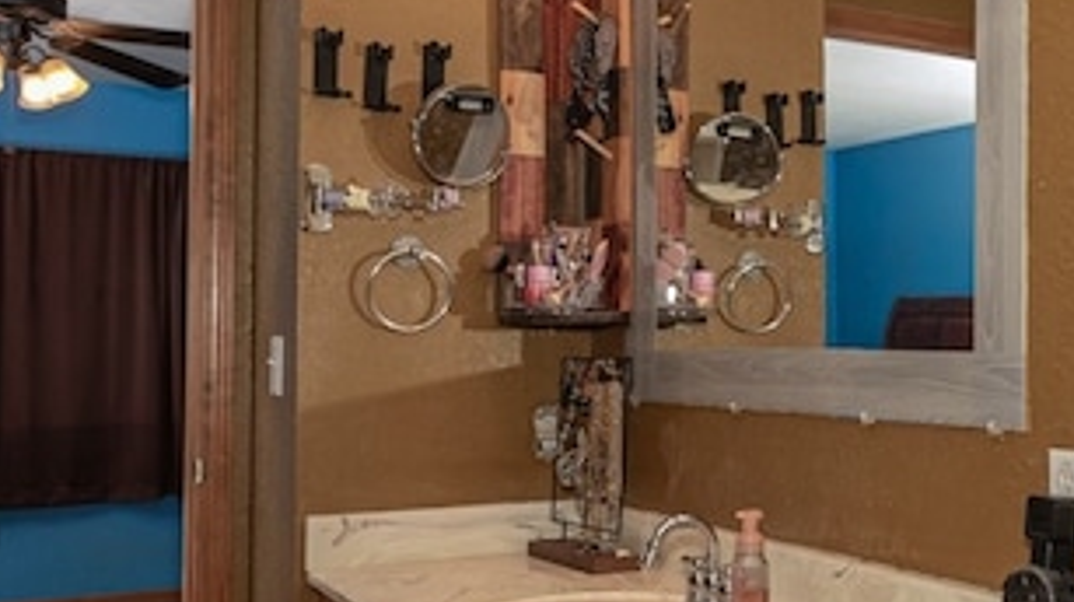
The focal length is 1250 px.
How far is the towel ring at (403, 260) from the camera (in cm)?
247.7
